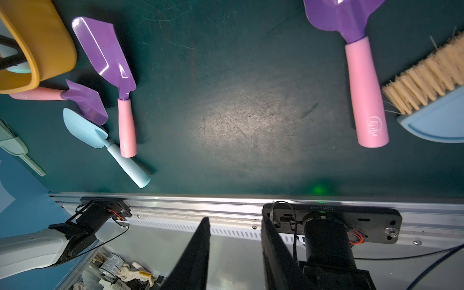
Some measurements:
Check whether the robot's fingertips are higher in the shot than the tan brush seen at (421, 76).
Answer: No.
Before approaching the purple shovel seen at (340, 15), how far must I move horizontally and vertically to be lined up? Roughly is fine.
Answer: Needs 9 cm to the right and 11 cm up to point at the purple shovel seen at (340, 15).
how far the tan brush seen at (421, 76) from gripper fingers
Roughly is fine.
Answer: Distance is 21 cm.
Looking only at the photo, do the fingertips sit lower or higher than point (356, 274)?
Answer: In the photo, the fingertips appear higher than point (356, 274).
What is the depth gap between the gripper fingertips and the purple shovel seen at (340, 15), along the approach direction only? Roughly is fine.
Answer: 11 cm ahead.
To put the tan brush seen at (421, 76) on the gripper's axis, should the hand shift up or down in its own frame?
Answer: In gripper coordinates, the vertical direction toward the tan brush seen at (421, 76) is up.
